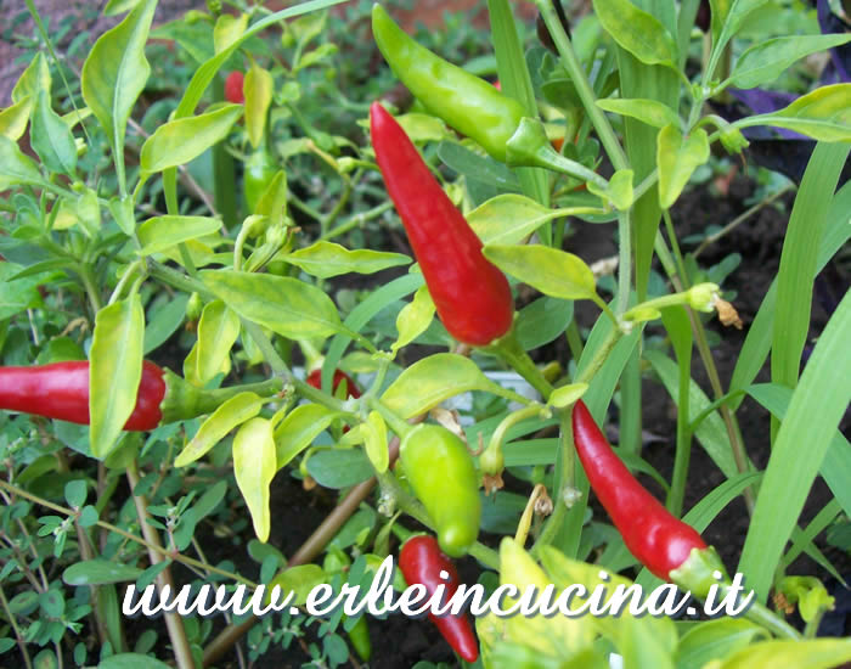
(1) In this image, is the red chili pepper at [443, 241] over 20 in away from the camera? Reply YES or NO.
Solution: NO.
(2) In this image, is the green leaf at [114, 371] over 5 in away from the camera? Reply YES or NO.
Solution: YES.
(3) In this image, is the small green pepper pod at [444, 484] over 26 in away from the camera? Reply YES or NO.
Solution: NO.
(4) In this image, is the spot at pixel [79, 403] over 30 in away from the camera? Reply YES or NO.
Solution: NO.
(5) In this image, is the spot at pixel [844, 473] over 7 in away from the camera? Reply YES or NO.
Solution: YES.
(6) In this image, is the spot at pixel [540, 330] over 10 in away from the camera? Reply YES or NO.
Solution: YES.
